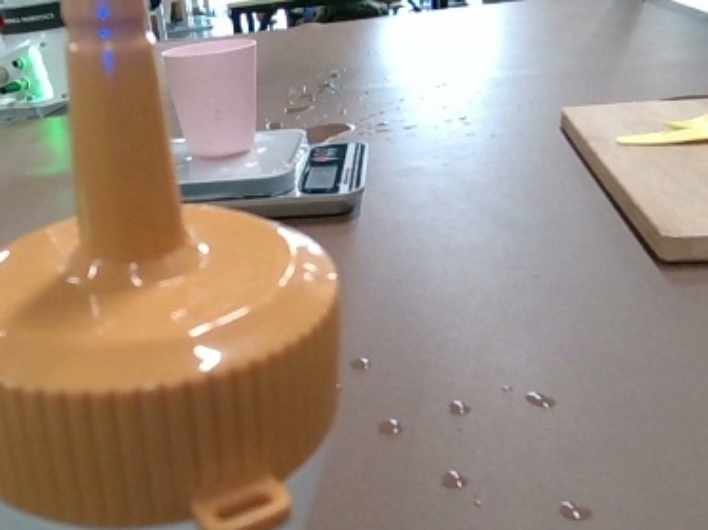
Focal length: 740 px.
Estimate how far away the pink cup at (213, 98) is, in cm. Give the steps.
Actual size ~ 8.8 cm
Endpoints: (209, 43), (218, 156)
Apparent size = sqrt((218 - 209)**2 + (156 - 43)**2) = 113 px
Depth = focal length * actual size / apparent size = 740 * 8.8 / 113 = 57.6 cm
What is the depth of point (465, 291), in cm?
42.2
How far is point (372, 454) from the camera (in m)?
0.303
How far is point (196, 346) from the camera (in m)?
0.071
